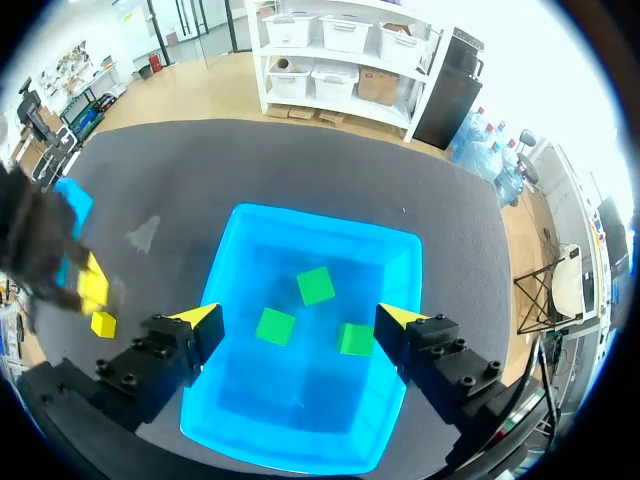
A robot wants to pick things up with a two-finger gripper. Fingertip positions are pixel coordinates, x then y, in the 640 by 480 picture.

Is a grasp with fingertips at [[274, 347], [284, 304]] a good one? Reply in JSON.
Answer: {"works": true}

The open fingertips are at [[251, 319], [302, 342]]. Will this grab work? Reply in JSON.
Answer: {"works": true}

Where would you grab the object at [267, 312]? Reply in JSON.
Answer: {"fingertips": [[254, 317], [303, 334]]}

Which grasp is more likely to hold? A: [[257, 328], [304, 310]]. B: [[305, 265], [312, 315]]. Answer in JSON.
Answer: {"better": "B", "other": "finger_hits_object"}

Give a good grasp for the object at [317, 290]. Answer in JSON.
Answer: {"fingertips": [[290, 296], [338, 281]]}

